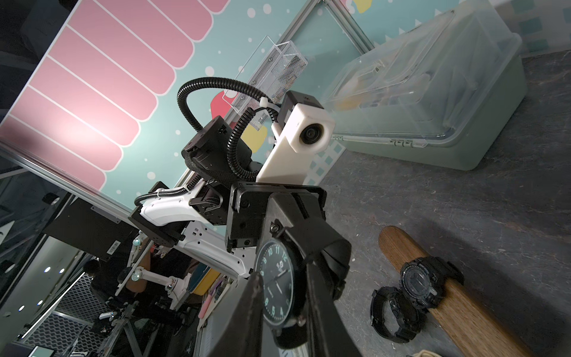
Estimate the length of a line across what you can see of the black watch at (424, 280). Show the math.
Real span ~ 7.0 cm
Edge pixels: (407, 296), (447, 261)
Span in pixels = sqrt((447 - 407)**2 + (296 - 261)**2) = 53 px
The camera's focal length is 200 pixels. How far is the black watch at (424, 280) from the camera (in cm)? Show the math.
Distance = focal length * real span / span in pixels = 200 * 7.0 / 53 = 26.4 cm
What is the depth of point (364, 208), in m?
0.542
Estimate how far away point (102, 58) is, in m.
0.622
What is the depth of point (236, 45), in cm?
68.5
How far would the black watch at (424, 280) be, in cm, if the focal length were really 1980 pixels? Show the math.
Distance = focal length * real span / span in pixels = 1980 * 7.0 / 53 = 261.5 cm
